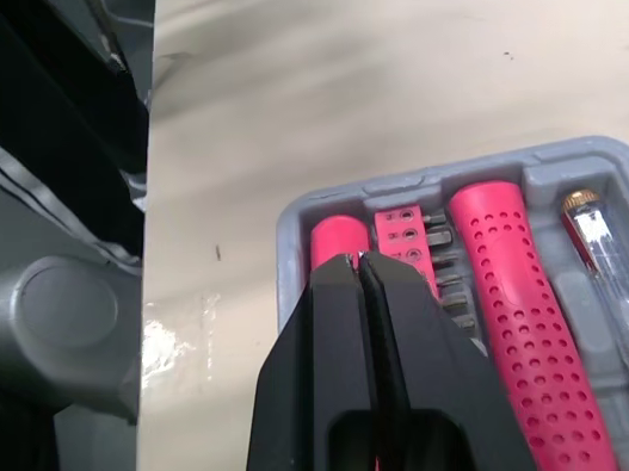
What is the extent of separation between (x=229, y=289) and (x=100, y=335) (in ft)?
0.519

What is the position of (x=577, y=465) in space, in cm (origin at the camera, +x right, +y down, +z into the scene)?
(6.0, 5.3, 10.8)

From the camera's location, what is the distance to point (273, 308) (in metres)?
0.170

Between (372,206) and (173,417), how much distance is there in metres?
0.099

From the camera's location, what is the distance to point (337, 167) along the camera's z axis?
19.7cm

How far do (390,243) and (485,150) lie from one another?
0.206ft

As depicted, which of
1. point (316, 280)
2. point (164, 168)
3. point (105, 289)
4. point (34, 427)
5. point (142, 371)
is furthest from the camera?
point (105, 289)

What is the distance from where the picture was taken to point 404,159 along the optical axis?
190mm

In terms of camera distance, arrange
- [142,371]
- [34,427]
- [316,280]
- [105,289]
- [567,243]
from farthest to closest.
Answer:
[105,289] → [34,427] → [142,371] → [567,243] → [316,280]

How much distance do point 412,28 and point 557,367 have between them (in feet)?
0.591

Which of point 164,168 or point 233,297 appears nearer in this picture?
point 233,297

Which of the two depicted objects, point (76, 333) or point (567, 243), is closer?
point (567, 243)

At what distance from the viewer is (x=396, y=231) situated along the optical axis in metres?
0.154

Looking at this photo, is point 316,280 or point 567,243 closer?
point 316,280

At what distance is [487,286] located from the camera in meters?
0.136

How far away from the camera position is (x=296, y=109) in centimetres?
22.4

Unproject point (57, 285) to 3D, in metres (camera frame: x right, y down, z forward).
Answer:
(-0.161, 0.032, 0.292)

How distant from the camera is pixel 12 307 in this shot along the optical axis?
26.9 centimetres

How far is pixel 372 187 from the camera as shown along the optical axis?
6.48 inches

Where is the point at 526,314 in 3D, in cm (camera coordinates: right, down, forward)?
(5.8, 2.1, 12.8)

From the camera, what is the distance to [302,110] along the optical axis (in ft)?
0.731

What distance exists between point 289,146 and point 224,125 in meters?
0.041

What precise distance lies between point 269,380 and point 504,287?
90 mm
